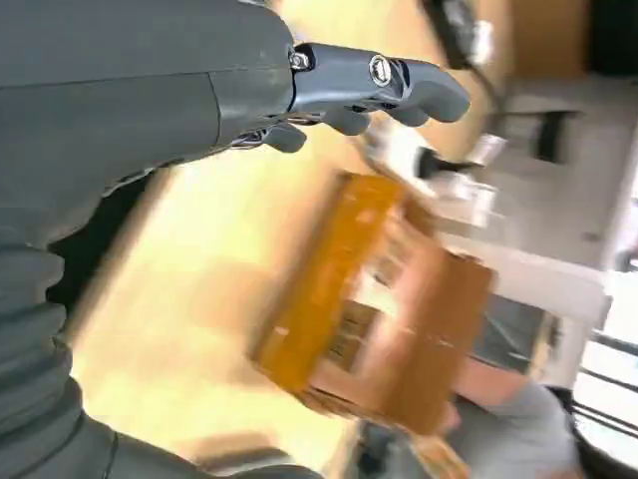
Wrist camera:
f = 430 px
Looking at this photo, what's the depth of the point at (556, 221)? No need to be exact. Around 65 cm
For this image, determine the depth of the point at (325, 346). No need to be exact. Around 36 cm
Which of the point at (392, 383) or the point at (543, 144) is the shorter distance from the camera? The point at (392, 383)
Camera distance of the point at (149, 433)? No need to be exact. Around 31 cm
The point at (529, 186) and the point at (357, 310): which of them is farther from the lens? The point at (529, 186)
